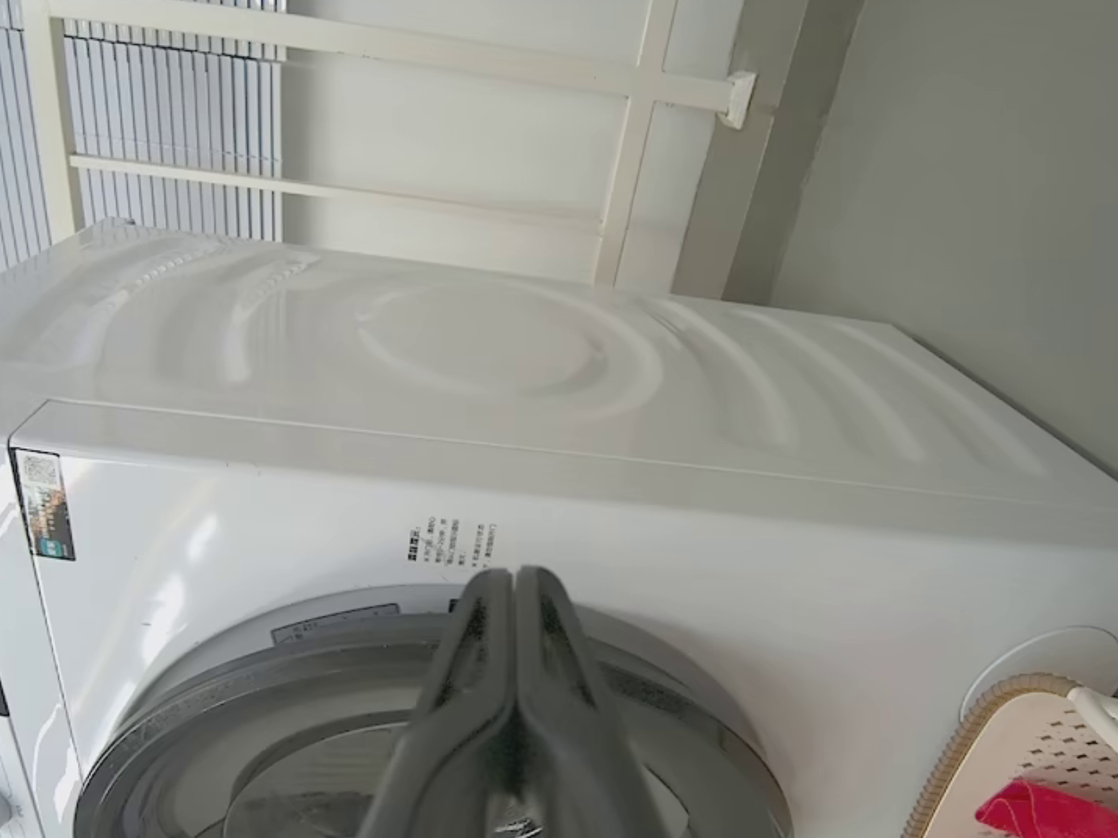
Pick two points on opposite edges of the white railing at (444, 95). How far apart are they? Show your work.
Actual size ~ 95.7 cm
Opposite edges: (33, 95), (749, 95)
Size in pixels = 749 - 33 = 716 px
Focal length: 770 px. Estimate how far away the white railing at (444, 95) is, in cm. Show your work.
Distance = focal length * actual size / size in pixels = 770 * 95.7 / 716 = 102.9 cm
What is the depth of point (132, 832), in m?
0.464
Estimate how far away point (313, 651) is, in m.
0.387
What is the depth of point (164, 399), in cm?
42.7
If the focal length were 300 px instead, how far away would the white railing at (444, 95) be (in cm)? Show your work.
Distance = focal length * actual size / size in pixels = 300 * 95.7 / 716 = 40.1 cm
